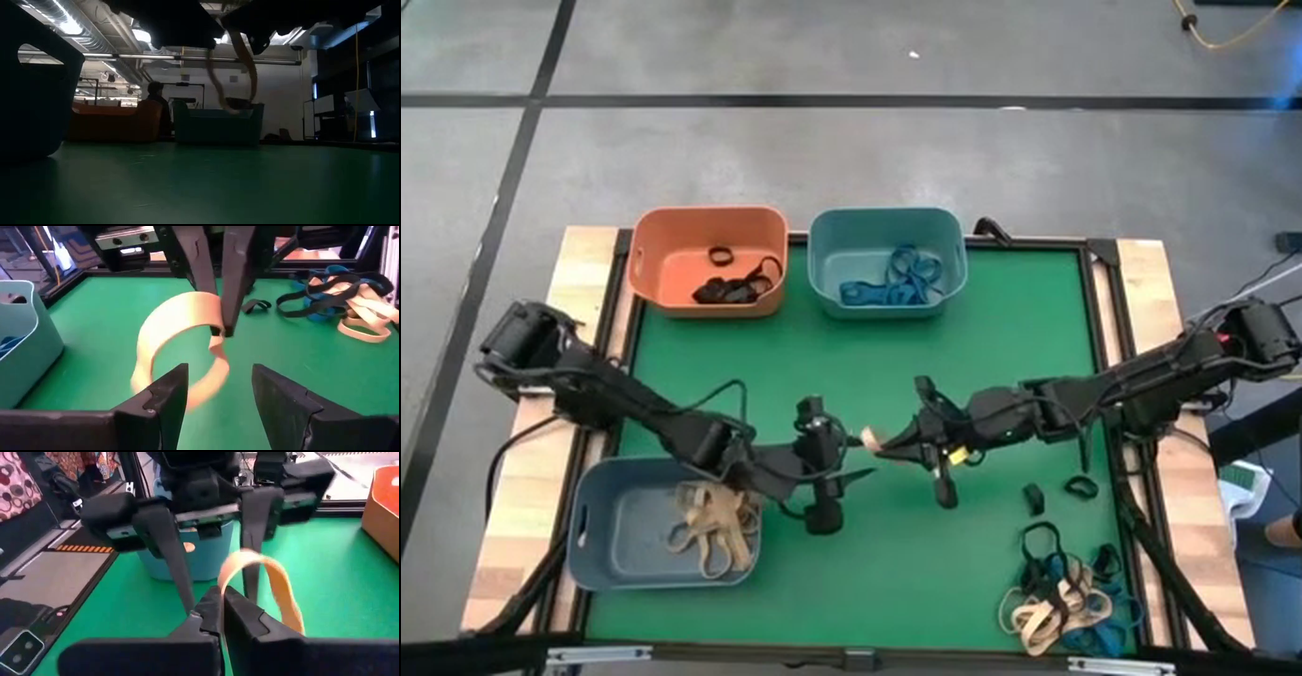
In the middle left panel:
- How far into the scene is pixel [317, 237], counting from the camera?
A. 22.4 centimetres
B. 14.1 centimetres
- B. 14.1 centimetres
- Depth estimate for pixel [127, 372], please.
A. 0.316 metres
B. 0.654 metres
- A. 0.316 metres
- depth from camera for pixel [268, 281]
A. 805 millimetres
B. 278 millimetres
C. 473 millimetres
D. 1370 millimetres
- C. 473 millimetres
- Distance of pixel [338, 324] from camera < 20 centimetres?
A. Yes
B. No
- B. No
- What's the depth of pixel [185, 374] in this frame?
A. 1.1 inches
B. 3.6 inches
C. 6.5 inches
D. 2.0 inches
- B. 3.6 inches
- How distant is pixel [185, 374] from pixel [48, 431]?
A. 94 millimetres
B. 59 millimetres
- B. 59 millimetres
